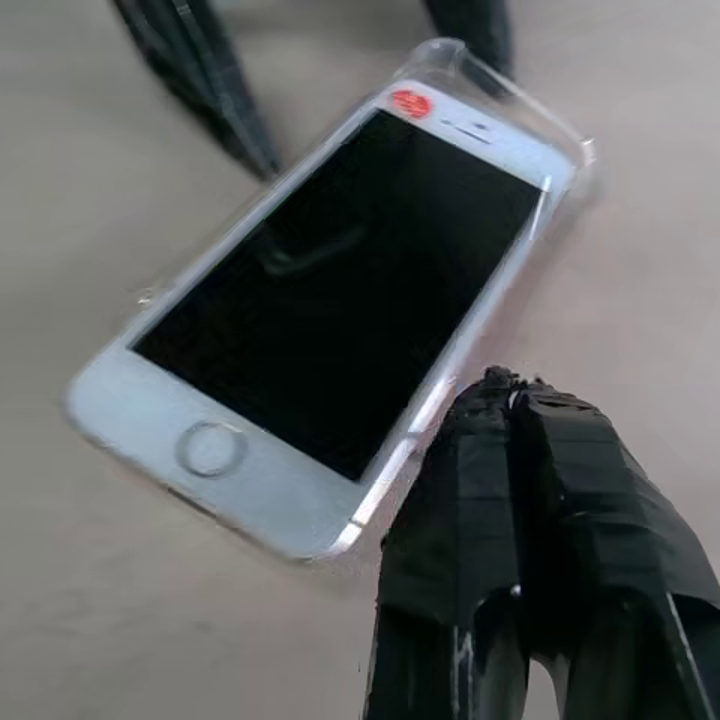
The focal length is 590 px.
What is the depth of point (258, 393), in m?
0.117
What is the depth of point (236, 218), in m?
0.139
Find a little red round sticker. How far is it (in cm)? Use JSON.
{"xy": [417, 105], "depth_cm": 15.9}
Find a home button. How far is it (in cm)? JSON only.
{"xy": [210, 449], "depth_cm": 11.2}
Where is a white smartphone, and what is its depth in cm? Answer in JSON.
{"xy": [278, 386], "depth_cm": 11.8}
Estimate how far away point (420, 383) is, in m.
0.124
